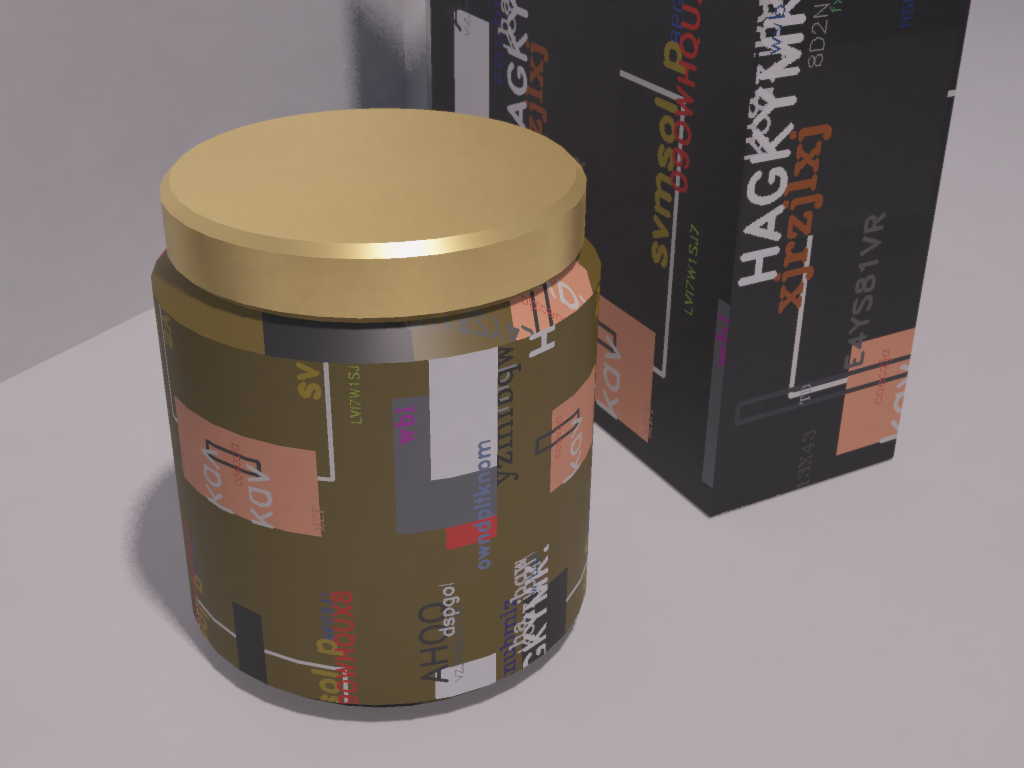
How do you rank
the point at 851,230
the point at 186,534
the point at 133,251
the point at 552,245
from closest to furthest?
1. the point at 552,245
2. the point at 186,534
3. the point at 851,230
4. the point at 133,251

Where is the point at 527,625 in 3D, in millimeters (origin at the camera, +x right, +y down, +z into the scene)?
(3, 49, 273)

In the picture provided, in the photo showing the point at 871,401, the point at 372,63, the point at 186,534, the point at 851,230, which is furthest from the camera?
the point at 372,63

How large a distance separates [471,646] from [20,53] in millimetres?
221

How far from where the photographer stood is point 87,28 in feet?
1.282

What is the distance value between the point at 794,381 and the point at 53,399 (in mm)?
211

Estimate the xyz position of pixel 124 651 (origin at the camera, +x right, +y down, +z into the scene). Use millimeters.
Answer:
(-84, 58, 290)

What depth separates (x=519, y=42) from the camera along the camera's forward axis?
36.9cm

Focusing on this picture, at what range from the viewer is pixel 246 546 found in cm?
25.7

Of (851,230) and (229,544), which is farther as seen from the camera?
(851,230)

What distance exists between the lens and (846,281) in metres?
0.325

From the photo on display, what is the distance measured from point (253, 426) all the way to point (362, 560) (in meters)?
0.033

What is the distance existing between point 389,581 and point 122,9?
23.0 cm

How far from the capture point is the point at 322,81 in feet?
1.607

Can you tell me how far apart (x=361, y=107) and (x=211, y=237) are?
292 millimetres

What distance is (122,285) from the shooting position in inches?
16.90

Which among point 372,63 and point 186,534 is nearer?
point 186,534

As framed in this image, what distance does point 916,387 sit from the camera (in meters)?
0.400

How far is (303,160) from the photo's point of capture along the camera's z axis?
0.264 meters

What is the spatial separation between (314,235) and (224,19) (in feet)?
0.777

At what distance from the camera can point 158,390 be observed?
0.394 m

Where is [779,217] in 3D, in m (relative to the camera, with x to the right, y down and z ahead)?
(0.061, -0.038, 0.305)
